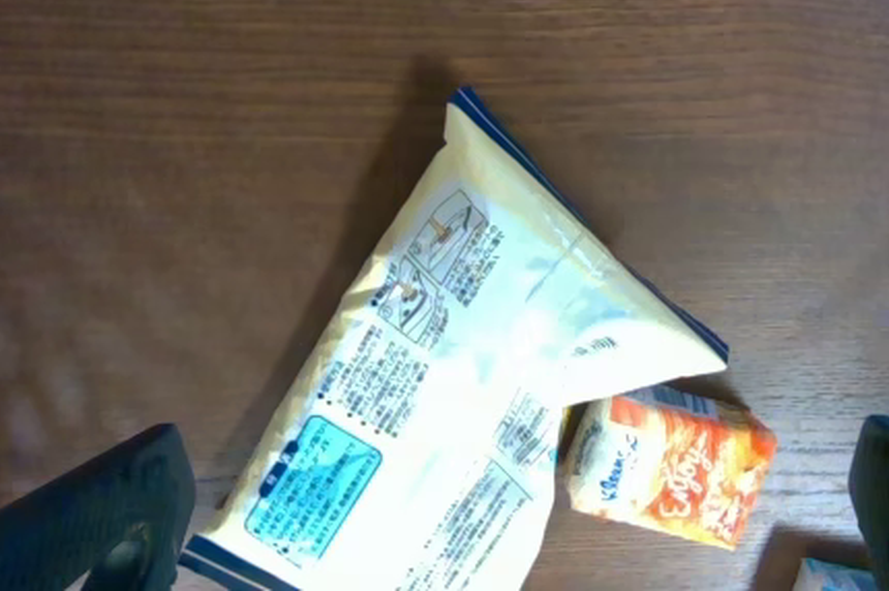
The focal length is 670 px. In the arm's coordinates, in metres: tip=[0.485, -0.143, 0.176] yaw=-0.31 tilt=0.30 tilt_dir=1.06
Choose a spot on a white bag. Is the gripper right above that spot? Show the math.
White bag: at (495, 325)
Spot straight below the gripper: (499, 257)
Error right in the image ≈ -0.002 m
Error up in the image ≈ -0.024 m
Image right, in the arm's axes = (cos(yaw), sin(yaw)) = (cos(-0.31), sin(-0.31)) = (0.952, -0.305)
Image up, in the arm's axes = (-sin(yaw), cos(yaw)) = (0.305, 0.952)
Move = error right * image right + error up * image up = -0.002 * (0.952, -0.305) + (-0.024) * (0.305, 0.952) = (-0.009, -0.022) m
Target = tip + move = (0.485, -0.143) + (-0.009, -0.022) = (0.476, -0.165) m
Length of the move = sqrt((-0.009)^2 + (-0.022)^2) = 0.024 m
Lined up (within 0.02 m)? 0.024 >= 0.02, so no
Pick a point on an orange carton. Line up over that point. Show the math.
Orange carton: at (670, 455)
Spot straight below the gripper: (499, 257)
Error right in the image ≈ 0.069 m
Error up in the image ≈ -0.087 m
Image right, in the arm's axes = (cos(yaw), sin(yaw)) = (cos(-0.31), sin(-0.31)) = (0.952, -0.305)
Image up, in the arm's axes = (-sin(yaw), cos(yaw)) = (0.305, 0.952)
Move = error right * image right + error up * image up = 0.069 * (0.952, -0.305) + (-0.087) * (0.305, 0.952) = (0.039, -0.104) m
Target = tip + move = (0.485, -0.143) + (0.039, -0.104) = (0.524, -0.247) m
Length of the move = sqrt(0.039^2 + (-0.104)^2) = 0.111 m
Lined up to begin with (within 0.02 m)? 0.111 >= 0.02, so no
